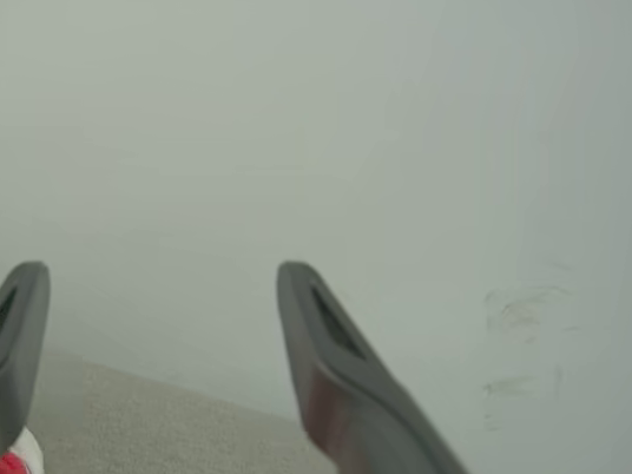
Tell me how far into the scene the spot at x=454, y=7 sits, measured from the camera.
58.8 centimetres
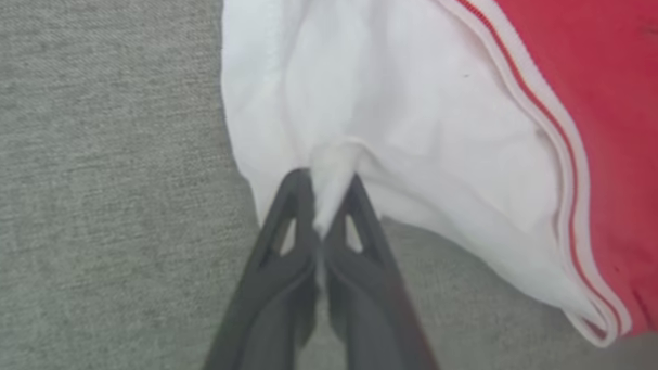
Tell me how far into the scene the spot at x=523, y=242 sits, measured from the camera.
15.4 centimetres
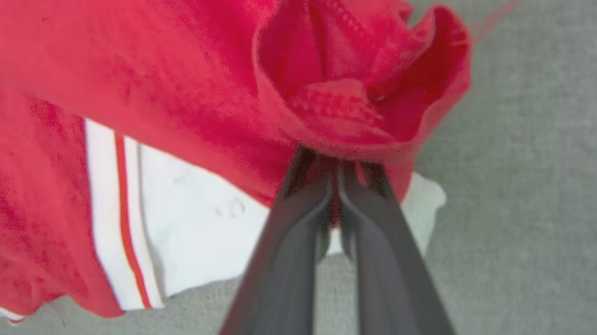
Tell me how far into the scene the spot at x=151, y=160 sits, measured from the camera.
15.4 centimetres
